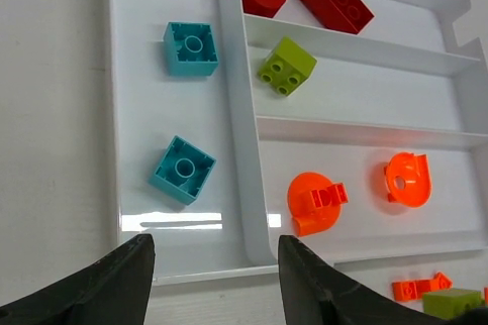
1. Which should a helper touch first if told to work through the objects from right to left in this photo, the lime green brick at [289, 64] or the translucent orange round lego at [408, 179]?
the translucent orange round lego
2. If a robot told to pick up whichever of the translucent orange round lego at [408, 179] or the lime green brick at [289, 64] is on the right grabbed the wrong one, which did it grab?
the lime green brick
